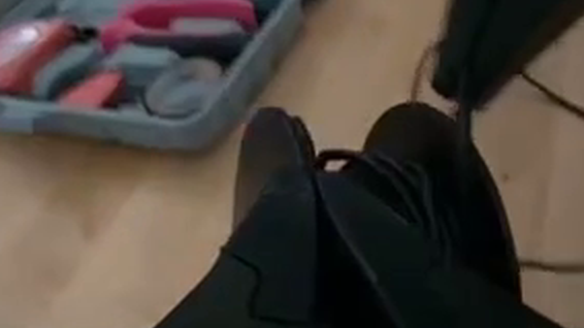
Give the depth of point (209, 203) relative to the camera. In centimeters, please.
28.7 cm
Find the depth of point (382, 15). In centimeters, please.
35.5 cm
Which is nearest the camera out of point (485, 207) and point (95, 91)?
point (485, 207)
What distance separates point (197, 225) from the camera in centimeters?
27.8 cm
